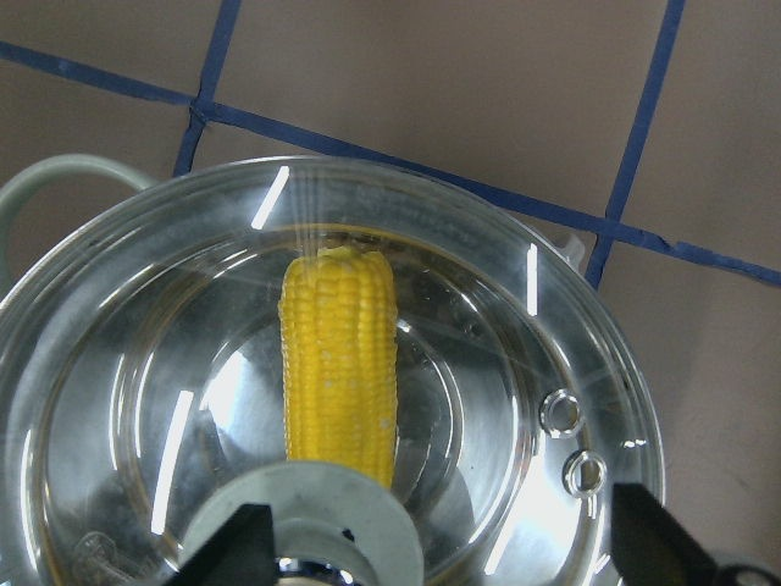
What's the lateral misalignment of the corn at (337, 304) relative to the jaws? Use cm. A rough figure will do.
3 cm left, approximately.

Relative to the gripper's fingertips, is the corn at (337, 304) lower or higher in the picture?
In the picture, the corn at (337, 304) appears higher than the gripper's fingertips.

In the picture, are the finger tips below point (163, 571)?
No.

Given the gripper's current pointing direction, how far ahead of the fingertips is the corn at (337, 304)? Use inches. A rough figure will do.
I'd say 3 in.

